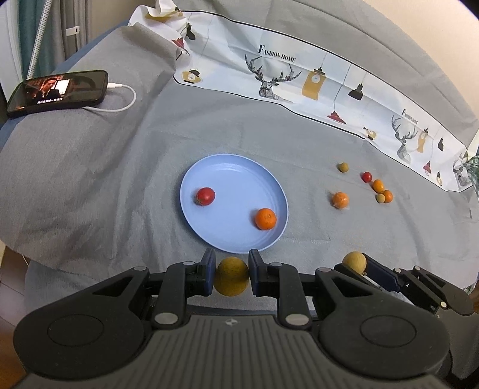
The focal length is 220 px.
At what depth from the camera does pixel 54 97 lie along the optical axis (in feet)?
0.661

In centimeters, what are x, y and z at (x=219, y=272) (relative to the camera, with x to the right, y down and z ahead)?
(-0.8, 4.3, 12.5)

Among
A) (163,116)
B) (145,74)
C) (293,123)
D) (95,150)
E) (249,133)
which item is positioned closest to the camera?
(95,150)

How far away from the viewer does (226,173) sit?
1.389ft

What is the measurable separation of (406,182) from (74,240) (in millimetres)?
934

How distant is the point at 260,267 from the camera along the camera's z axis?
0.358ft

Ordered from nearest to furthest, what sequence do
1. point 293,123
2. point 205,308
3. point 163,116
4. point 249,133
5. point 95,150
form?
point 95,150 < point 205,308 < point 163,116 < point 249,133 < point 293,123

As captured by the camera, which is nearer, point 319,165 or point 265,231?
point 265,231

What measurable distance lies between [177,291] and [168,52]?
48.2 centimetres

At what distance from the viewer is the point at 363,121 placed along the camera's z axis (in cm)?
68.6

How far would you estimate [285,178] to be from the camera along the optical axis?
47.6cm

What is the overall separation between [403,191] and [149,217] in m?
0.763

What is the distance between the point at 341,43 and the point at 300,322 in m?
0.775

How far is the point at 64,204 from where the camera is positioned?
199 mm

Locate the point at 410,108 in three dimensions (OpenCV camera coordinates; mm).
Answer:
(716, -368, 629)

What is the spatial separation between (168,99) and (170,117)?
0.067 metres

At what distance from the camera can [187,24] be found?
469mm

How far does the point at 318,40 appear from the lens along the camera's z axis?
52.2 centimetres

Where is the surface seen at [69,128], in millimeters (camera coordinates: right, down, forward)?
(-205, -89, 211)

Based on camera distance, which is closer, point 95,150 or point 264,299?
point 95,150

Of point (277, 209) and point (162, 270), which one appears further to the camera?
point (277, 209)

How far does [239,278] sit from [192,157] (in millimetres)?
338

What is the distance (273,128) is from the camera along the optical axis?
548mm
